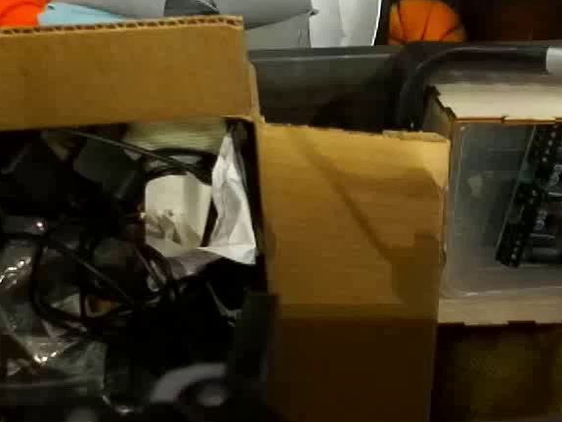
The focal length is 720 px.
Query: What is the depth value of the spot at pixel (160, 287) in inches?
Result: 16.6 inches
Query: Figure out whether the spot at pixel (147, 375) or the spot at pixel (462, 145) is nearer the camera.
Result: The spot at pixel (462, 145)
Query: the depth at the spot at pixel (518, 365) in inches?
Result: 18.1 inches
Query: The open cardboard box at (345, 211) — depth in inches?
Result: 15.7 inches
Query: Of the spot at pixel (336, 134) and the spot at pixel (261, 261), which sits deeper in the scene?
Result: The spot at pixel (261, 261)
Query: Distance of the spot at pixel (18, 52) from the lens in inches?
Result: 12.0 inches
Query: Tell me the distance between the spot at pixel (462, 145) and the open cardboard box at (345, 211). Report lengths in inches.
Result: 3.0 inches
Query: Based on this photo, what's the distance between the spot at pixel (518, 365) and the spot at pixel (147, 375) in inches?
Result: 9.6 inches
